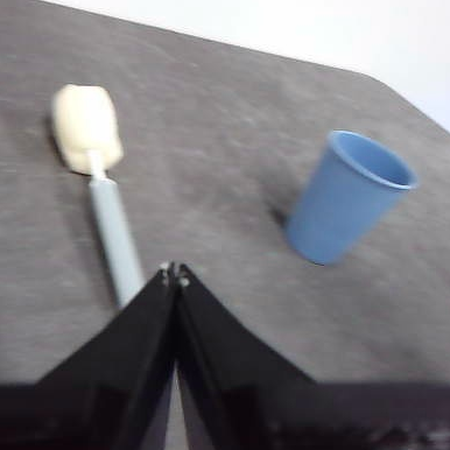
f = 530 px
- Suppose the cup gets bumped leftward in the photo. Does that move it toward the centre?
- Yes.
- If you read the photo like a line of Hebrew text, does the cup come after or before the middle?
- Before.
